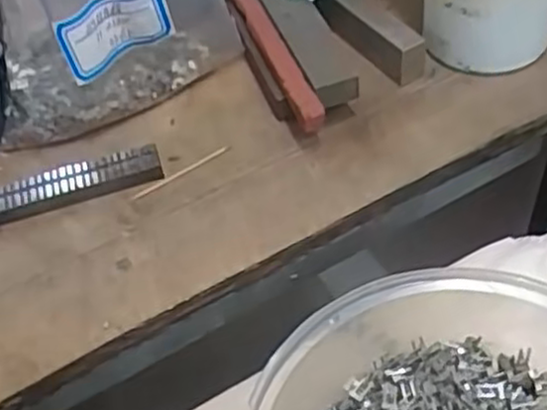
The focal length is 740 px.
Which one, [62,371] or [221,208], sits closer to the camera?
[62,371]

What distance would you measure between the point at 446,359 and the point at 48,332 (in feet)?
0.563

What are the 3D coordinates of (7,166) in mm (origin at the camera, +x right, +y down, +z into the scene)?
(-147, -21, 410)

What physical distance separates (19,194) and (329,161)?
157 mm

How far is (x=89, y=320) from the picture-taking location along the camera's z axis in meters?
0.330

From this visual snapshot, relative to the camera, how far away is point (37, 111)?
39.9 centimetres

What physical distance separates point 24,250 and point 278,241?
0.125 meters

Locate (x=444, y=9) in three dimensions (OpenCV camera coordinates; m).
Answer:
(0.090, -0.103, 0.392)

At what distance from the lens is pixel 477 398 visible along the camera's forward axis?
0.267 m

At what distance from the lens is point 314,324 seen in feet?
0.880

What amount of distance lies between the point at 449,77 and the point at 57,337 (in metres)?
0.248

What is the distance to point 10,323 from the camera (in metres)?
0.334

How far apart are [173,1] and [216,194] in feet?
0.474

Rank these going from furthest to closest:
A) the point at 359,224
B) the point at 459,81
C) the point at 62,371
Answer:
the point at 459,81, the point at 359,224, the point at 62,371

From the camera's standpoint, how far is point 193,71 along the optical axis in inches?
16.80

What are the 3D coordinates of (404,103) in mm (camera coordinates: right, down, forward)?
(71, -55, 405)

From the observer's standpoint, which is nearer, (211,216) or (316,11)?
(211,216)

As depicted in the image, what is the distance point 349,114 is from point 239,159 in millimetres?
65

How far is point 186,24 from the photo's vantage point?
452 mm

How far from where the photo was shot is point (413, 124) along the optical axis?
393mm

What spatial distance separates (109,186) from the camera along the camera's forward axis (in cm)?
37.8

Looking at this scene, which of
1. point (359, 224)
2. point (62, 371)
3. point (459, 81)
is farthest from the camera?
point (459, 81)
